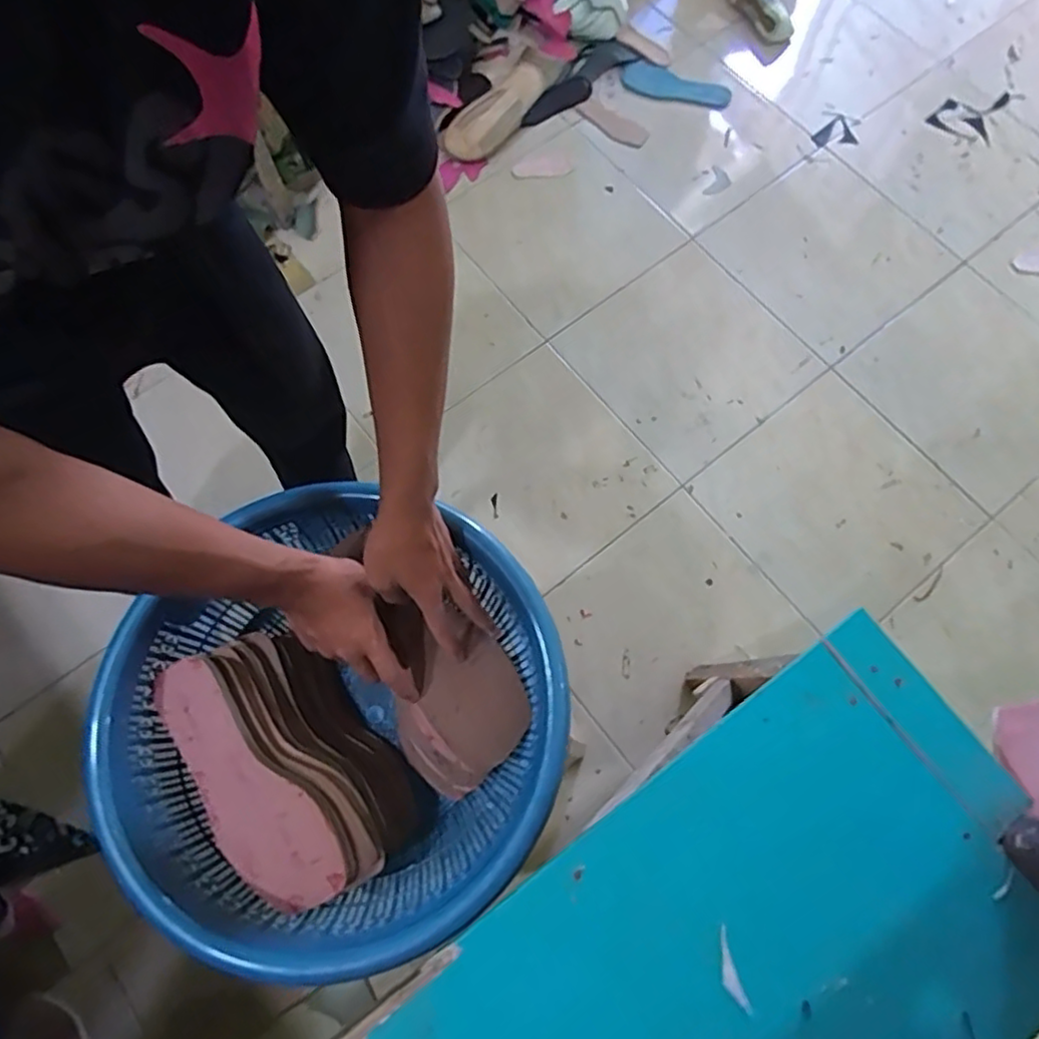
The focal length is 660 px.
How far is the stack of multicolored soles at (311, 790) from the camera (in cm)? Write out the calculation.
Edges: (198, 654), (366, 881)
True span: about 26.7 cm
Span in pixels = sqrt((366 - 198)^2 + (881 - 654)^2) = 282 px
Depth = focal length * true span / span in pixels = 660 * 26.7 / 282 = 62.5 cm
